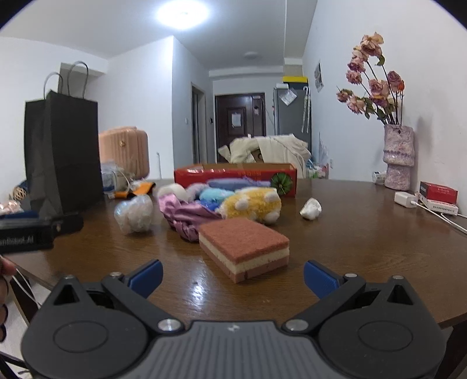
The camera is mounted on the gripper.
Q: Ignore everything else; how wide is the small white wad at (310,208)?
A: 1.3 inches
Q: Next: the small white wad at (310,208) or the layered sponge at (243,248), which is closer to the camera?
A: the layered sponge
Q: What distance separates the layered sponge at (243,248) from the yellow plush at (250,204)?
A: 5.1 inches
